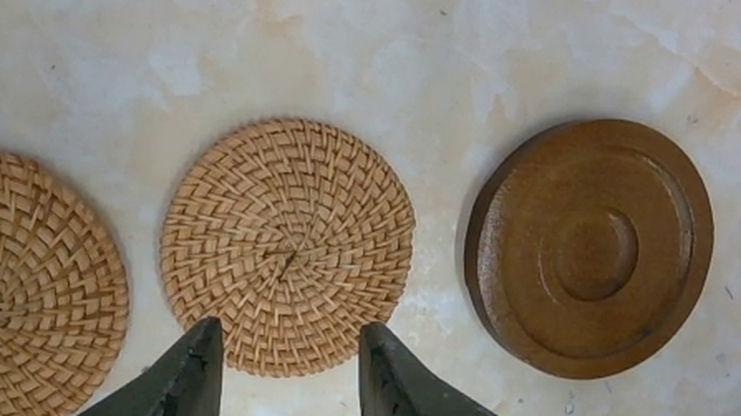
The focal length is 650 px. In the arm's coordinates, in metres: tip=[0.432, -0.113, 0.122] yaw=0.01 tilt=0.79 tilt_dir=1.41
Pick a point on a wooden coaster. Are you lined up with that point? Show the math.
Wooden coaster: at (589, 237)
Going straight down, the gripper lands at: (249, 281)
Offset right in the picture: about 0.142 m
Offset up in the picture: about 0.015 m
Picture right, in the arm's axes = (cos(yaw), sin(yaw)) = (cos(0.01), sin(0.01)) = (1.000, 0.010)
Picture up, in the arm's axes = (-sin(yaw), cos(yaw)) = (-0.010, 1.000)
Move = offset right * picture right + offset up * picture up = 0.142 * (1.000, 0.010) + 0.015 * (-0.010, 1.000) = (0.142, 0.016) m
Target = tip + move = (0.432, -0.113) + (0.142, 0.016) = (0.574, -0.097) m
Length of the move = sqrt(0.142^2 + 0.016^2) = 0.143 m
Lined up (within 0.02 m)? 0.143 >= 0.02, so no
